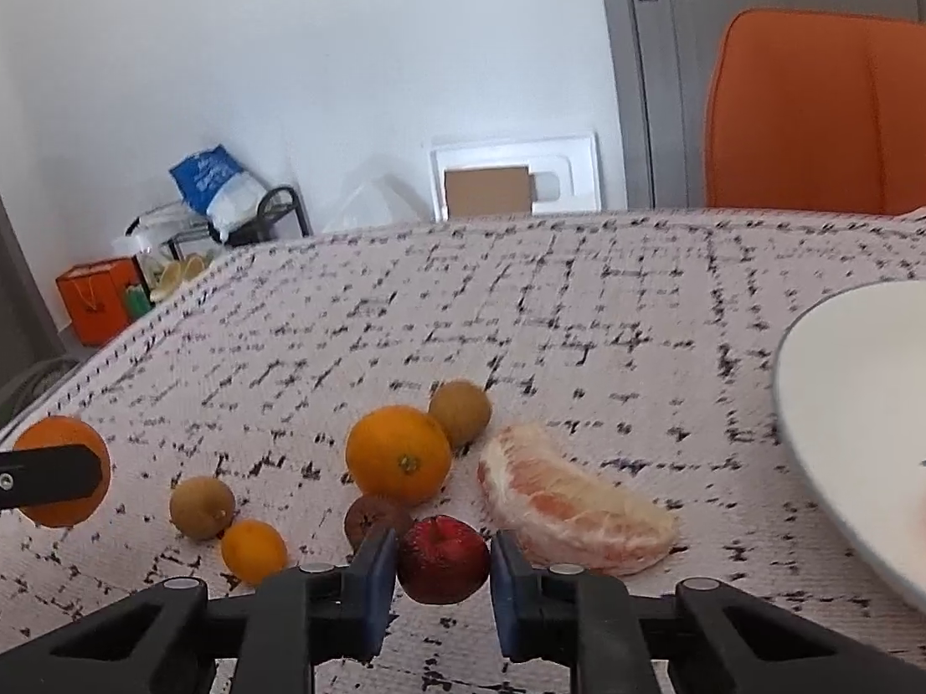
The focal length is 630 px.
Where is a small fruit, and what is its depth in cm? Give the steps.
Location: (445, 557)
Edge pixels: (443, 516), (443, 604)
Span in the image = 604 - 516 = 88 px
Actual span: about 1.9 cm
Depth = focal length * actual span / span in the image = 630 * 1.9 / 88 = 13.6 cm
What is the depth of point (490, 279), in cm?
39.3
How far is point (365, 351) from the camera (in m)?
0.35
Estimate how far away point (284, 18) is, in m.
1.59
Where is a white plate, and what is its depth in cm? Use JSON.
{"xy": [897, 384], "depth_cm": 21.9}
